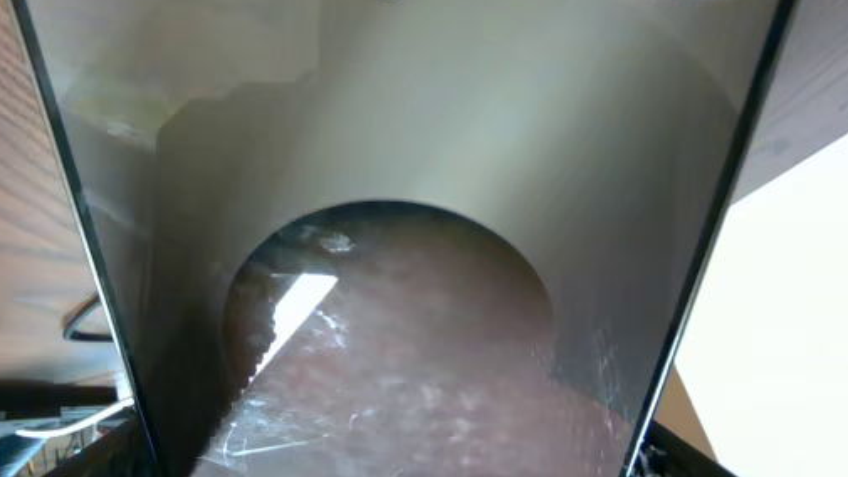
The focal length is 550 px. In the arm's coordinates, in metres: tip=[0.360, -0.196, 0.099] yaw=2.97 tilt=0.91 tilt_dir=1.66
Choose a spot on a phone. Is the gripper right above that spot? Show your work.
Phone: at (403, 146)
Spot straight below the gripper: (375, 449)
Error right in the picture ≈ 0.015 m
Error up in the picture ≈ 0.040 m
Picture right, in the arm's axes = (cos(yaw), sin(yaw)) = (cos(2.97), sin(2.97)) = (-0.985, 0.171)
Picture up, in the arm's axes = (-sin(yaw), cos(yaw)) = (-0.171, -0.985)
Move = error right · picture right + error up · picture up = 0.015 · (-0.985, 0.171) + 0.040 · (-0.171, -0.985) = (-0.022, -0.037) m
Target = tip + move = (0.360, -0.196) + (-0.022, -0.037) = (0.338, -0.233) m
Length of the move = √((-0.022)² + (-0.037)²) = 0.043 m
Lined up (within 0.02 m)? 0.043 ≥ 0.02, so no
